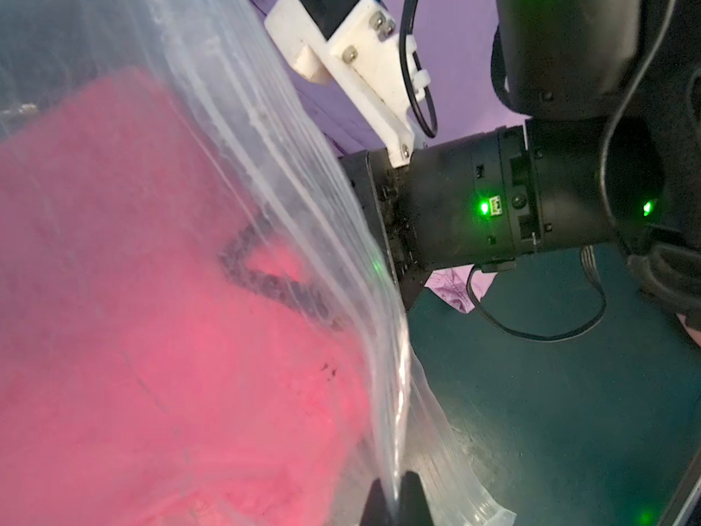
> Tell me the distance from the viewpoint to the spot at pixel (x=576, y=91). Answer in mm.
About 106mm
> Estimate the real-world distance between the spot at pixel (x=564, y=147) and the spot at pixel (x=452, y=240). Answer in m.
About 0.06m
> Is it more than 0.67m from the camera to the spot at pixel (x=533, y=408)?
No
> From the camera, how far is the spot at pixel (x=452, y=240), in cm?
About 17cm
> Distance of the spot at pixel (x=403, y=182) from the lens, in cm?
About 17cm
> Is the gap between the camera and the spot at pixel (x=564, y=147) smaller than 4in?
No
